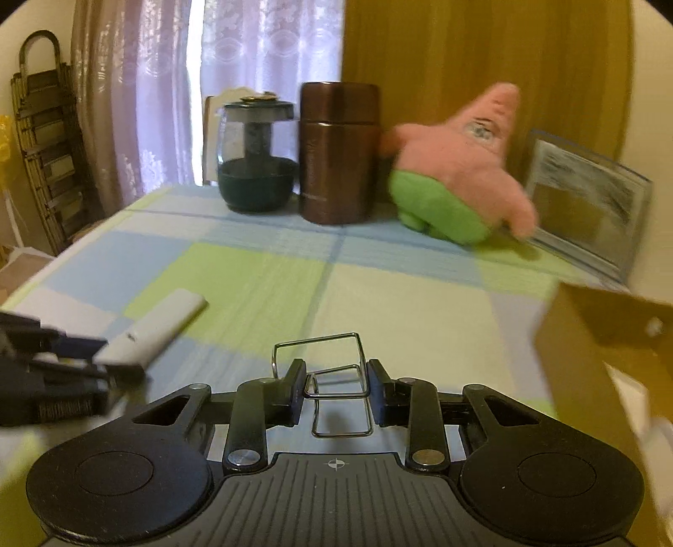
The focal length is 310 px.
Where in the image do you see the tall brown metal flask, and how far from the camera (in centimeters)?
(339, 156), 37.0 centimeters
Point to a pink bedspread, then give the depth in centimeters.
Not in frame
